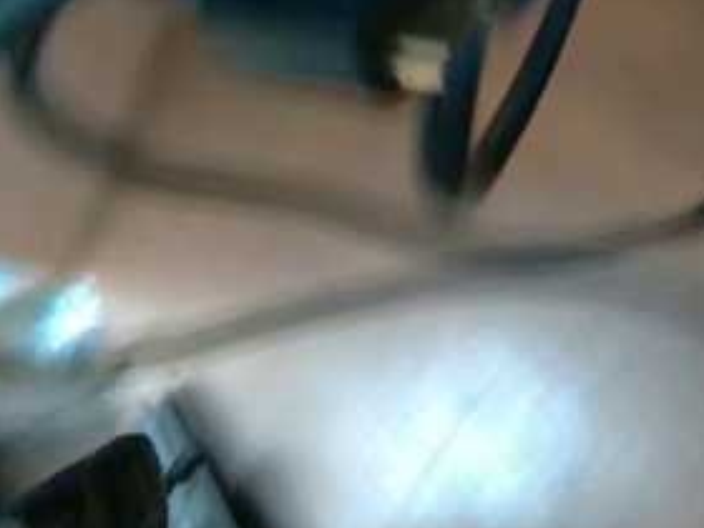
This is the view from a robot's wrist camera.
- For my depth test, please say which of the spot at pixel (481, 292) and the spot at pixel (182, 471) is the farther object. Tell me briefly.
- The spot at pixel (182, 471) is farther.
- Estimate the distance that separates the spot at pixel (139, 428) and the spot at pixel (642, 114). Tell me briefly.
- It's about 408 mm.
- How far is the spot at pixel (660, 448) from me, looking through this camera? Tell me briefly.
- Its depth is about 257 mm.
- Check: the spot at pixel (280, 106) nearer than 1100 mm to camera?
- Yes.
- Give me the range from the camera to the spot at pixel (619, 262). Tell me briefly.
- It's 286 mm away.
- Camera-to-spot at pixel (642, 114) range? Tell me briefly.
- 290 mm or so.
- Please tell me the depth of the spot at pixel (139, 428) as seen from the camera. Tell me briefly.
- I'd estimate 576 mm.
